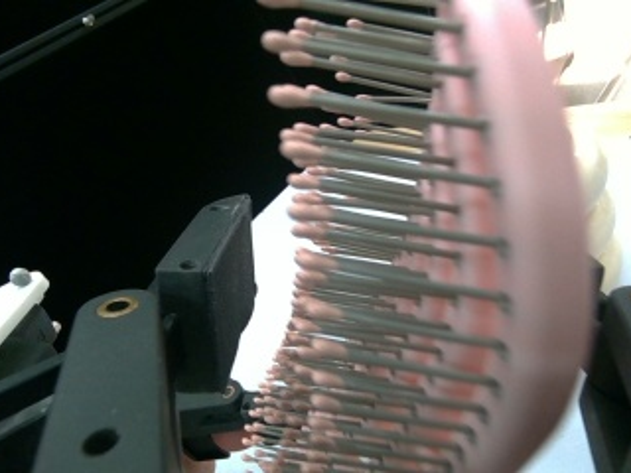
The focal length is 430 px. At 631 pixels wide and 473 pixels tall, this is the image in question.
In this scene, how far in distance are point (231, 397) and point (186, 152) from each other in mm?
1071

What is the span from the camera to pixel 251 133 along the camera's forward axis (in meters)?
1.22

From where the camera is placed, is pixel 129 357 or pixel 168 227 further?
pixel 168 227

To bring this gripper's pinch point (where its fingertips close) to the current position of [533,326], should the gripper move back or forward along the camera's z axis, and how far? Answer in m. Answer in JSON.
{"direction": "back", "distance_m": 0.061}

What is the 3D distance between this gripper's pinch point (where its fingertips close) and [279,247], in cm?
38.2

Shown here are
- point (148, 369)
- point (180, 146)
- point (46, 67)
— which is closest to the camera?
point (148, 369)

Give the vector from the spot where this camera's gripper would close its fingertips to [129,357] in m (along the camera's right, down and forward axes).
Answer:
(-0.040, 0.011, -0.048)

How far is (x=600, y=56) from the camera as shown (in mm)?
1902

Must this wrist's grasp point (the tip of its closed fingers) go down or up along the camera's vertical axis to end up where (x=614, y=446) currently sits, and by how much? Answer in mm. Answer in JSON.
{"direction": "down", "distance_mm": 29}

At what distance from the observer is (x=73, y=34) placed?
949 mm

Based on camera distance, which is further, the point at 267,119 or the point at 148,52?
the point at 267,119

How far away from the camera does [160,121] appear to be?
1.10 meters

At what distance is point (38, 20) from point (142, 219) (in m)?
0.48

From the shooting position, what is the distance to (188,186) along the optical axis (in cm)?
116.4

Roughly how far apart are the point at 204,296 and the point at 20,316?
0.09 metres

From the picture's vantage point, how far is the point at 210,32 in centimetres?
112.6

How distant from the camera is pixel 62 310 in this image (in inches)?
41.99

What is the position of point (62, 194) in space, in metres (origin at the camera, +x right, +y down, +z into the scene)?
(-0.595, -0.100, 1.023)

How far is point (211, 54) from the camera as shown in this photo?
1.14 m

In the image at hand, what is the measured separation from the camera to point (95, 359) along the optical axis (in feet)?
0.21

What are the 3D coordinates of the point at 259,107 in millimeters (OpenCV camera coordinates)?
(-158, -366, 1220)

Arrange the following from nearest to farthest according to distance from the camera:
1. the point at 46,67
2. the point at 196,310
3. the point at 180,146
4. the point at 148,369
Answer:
the point at 148,369
the point at 196,310
the point at 46,67
the point at 180,146

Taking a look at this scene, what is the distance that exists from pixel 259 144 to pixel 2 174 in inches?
24.05

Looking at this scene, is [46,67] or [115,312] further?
[46,67]

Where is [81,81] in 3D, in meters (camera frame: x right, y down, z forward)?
(-0.534, -0.355, 0.993)

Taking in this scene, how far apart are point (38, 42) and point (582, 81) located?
1985 mm

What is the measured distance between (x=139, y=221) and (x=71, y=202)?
15.7 centimetres
